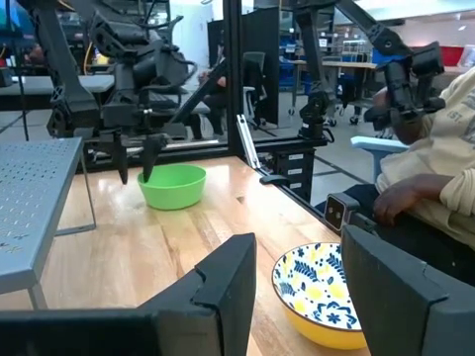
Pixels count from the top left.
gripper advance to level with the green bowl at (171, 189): 38.4 cm
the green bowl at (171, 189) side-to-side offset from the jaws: Left: 16.4 cm
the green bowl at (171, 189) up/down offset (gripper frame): Down: 13.3 cm
